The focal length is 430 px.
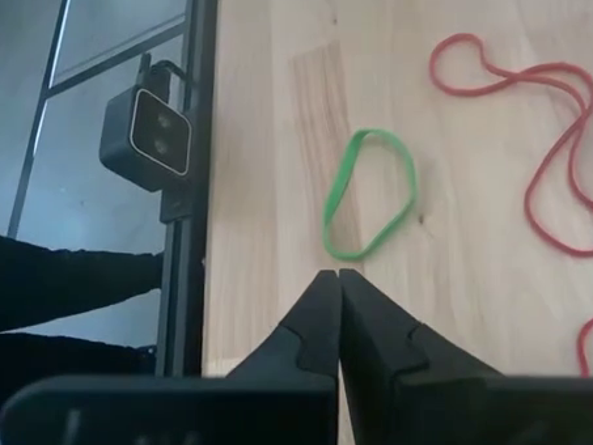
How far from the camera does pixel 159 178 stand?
24.8 cm

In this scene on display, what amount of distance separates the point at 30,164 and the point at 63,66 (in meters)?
0.572

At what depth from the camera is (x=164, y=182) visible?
253mm

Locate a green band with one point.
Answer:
(371, 193)

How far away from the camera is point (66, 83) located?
2.116m

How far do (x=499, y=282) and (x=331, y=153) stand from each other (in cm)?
10.7

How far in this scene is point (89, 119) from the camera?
188.2 centimetres

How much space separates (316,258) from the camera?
0.706 feet

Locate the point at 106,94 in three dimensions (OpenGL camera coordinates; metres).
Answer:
(-0.840, 0.565, -1.895)

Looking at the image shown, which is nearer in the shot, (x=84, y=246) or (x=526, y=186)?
(x=526, y=186)

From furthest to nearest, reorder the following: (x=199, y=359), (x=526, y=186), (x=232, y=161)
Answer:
(x=232, y=161), (x=199, y=359), (x=526, y=186)

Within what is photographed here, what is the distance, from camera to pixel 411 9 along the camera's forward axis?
0.798ft

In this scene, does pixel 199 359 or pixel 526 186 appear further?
pixel 199 359

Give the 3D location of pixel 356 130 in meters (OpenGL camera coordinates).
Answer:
(0.032, 0.050, -0.232)

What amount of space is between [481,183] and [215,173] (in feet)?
0.507

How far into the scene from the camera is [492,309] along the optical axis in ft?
0.562

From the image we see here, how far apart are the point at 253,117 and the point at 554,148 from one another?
167 millimetres

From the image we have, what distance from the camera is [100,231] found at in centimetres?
157.0
